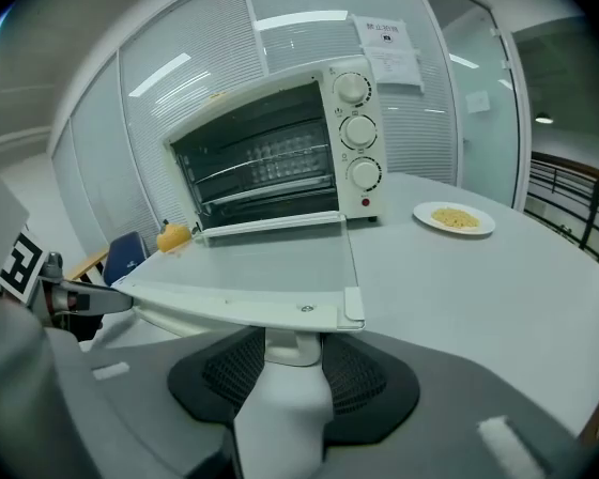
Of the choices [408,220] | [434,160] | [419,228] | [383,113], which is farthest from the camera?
[434,160]

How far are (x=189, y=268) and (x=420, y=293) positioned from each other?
1.157 ft

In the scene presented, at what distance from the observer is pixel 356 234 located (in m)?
0.260

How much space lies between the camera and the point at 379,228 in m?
0.263

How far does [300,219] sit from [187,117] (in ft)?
0.944

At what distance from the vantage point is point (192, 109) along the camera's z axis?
67.6cm

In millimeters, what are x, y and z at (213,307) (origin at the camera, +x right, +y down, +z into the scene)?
(-63, 49, 103)

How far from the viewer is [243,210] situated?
1.232 feet

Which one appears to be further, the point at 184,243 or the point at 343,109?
the point at 184,243

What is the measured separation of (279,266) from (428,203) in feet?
1.085

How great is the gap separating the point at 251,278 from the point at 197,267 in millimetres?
139

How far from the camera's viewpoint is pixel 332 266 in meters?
0.196

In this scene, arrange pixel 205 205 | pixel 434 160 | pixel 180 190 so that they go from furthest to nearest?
pixel 434 160 > pixel 205 205 > pixel 180 190

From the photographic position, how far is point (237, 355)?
7.2 cm

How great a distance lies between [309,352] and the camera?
0.097 metres

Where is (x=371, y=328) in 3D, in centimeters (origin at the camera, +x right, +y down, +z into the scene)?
(5.9, 7.2, 11.5)

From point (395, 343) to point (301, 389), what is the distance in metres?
0.066

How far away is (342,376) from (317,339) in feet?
0.092

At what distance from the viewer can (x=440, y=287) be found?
5.05 inches

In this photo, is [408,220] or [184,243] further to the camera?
[184,243]

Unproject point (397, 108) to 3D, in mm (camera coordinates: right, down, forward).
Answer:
(528, -709, 657)

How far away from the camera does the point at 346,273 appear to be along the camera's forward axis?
18.0cm

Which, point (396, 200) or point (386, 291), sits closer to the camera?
point (386, 291)
